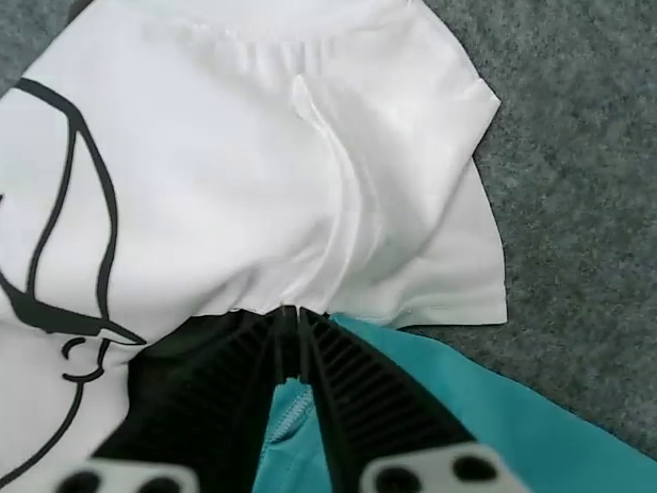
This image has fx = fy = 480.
What is the depth value of the spot at column 209, row 198? Roughly is fine. Spell it out.
Answer: Sixteen centimetres
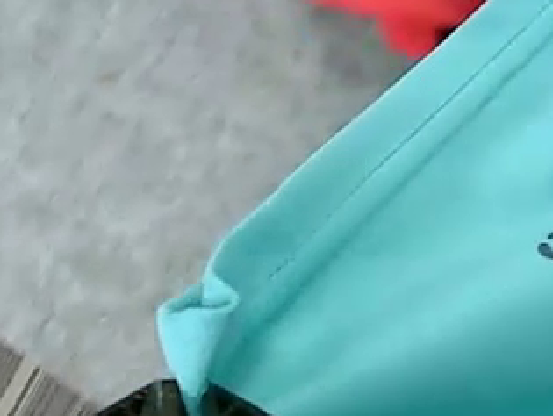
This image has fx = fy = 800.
What is the depth value of the spot at column 67, row 62? Roughly is fine. Spell it out.
Answer: Twenty-seven centimetres
